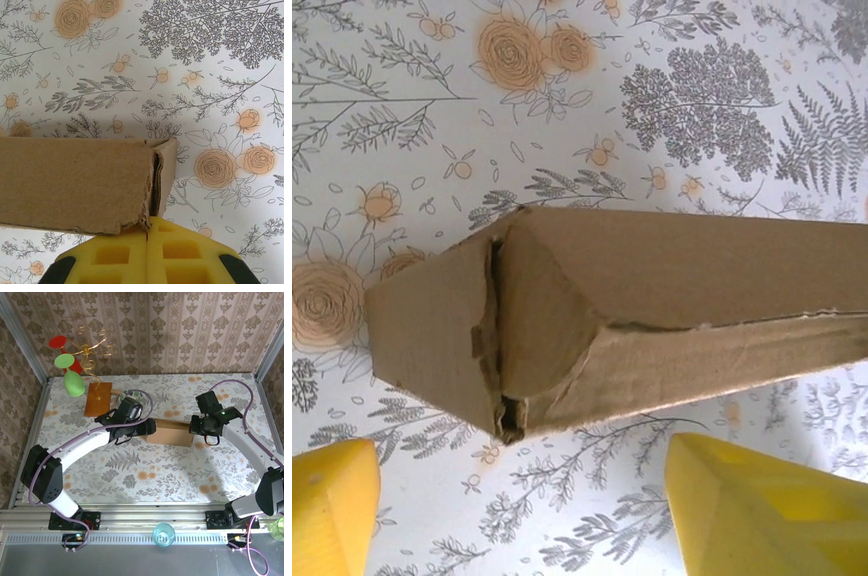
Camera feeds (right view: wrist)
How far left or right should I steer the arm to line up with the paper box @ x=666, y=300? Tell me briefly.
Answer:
Maybe 2.3 centimetres right.
